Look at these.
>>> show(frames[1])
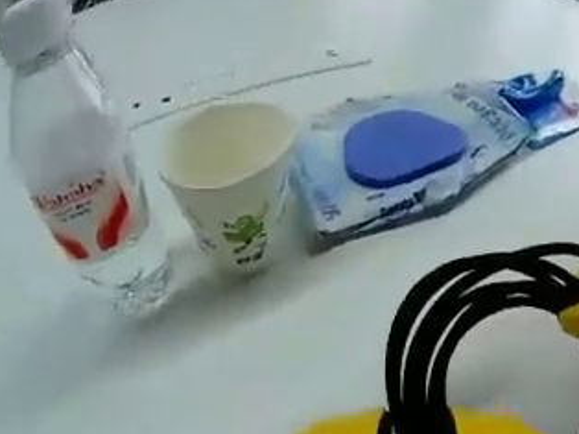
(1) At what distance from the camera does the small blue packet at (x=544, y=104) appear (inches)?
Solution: 13.5
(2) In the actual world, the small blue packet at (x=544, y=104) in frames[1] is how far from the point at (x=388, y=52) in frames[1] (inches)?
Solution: 7.8
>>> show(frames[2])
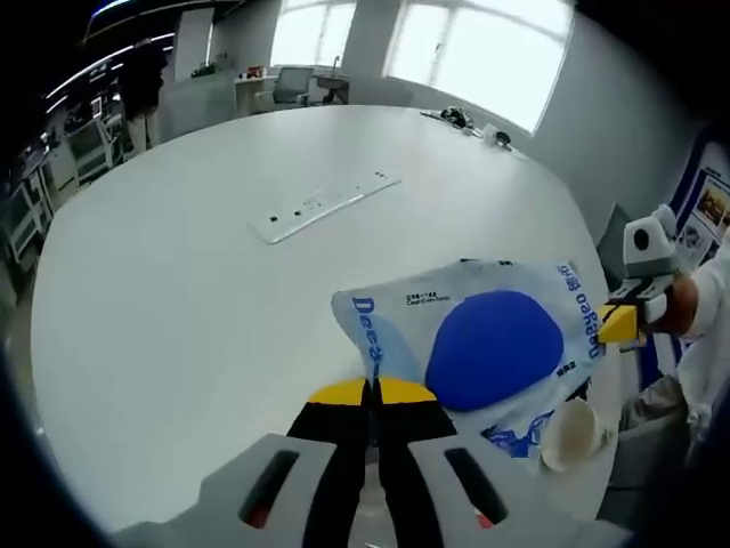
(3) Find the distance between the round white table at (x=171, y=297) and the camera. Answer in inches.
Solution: 7.1
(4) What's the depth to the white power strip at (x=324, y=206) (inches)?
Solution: 12.8
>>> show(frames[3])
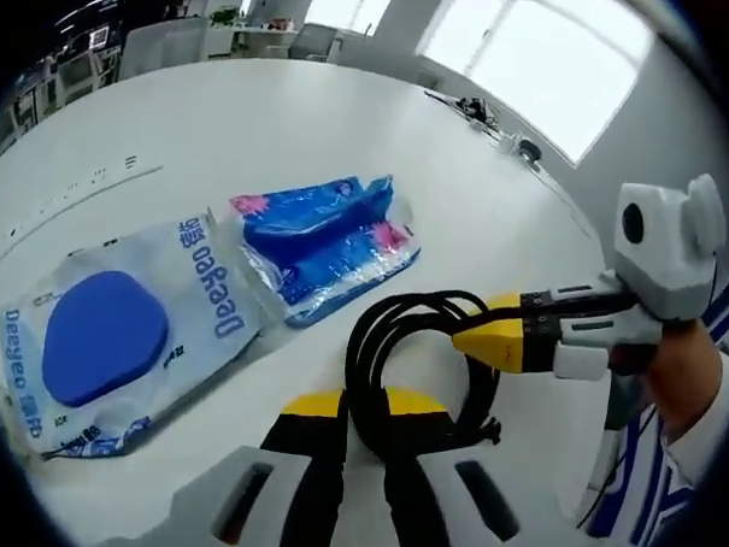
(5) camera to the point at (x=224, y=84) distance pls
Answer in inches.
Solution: 12.9
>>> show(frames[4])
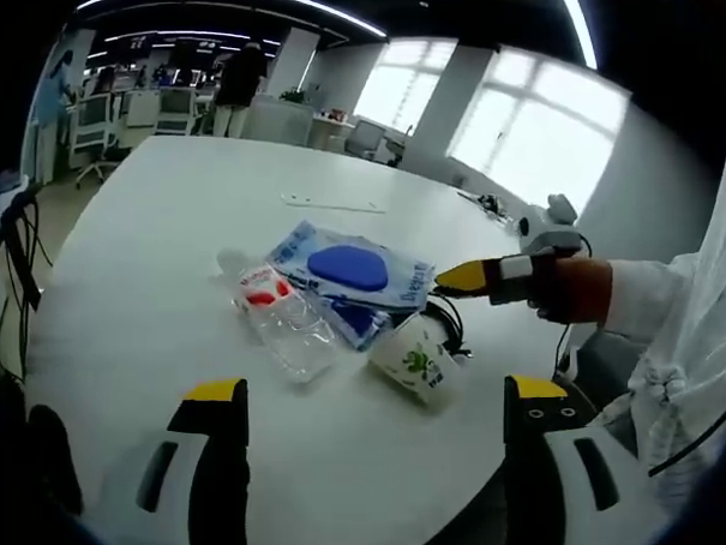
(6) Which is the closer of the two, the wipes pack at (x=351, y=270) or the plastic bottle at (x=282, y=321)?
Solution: plastic bottle
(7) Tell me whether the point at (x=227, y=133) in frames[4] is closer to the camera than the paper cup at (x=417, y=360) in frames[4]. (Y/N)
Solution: N
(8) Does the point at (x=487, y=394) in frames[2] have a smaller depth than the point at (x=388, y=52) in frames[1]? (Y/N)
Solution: Y
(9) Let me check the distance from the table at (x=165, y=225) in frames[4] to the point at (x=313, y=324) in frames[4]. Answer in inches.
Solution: 12.2
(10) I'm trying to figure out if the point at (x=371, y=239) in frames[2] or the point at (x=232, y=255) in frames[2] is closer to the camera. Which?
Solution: point at (x=232, y=255) in frames[2]
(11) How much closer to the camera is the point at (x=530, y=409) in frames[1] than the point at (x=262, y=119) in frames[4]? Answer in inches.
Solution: 45.0
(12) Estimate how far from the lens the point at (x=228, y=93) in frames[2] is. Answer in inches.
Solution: 33.4
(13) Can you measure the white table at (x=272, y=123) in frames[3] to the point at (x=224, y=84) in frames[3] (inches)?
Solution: 8.8
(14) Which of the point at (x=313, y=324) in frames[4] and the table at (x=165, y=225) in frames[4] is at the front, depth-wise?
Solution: point at (x=313, y=324) in frames[4]
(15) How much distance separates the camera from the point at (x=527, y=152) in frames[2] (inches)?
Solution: 66.5
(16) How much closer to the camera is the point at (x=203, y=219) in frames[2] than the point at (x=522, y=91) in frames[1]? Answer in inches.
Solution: 2.5
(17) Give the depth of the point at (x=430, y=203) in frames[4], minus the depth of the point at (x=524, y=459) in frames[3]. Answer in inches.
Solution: 32.7
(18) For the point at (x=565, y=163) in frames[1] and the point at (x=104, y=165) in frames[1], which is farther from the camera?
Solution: point at (x=565, y=163) in frames[1]
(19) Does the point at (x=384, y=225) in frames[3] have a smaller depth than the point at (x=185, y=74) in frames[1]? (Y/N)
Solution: Y
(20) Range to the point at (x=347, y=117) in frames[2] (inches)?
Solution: 29.1
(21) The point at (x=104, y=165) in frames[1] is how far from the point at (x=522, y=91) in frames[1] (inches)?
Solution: 14.4
